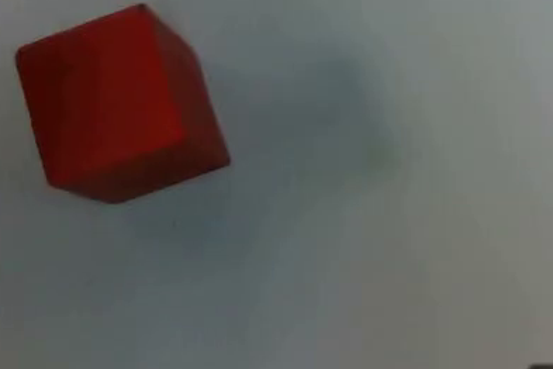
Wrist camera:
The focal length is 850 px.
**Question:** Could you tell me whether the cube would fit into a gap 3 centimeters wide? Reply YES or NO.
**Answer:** NO

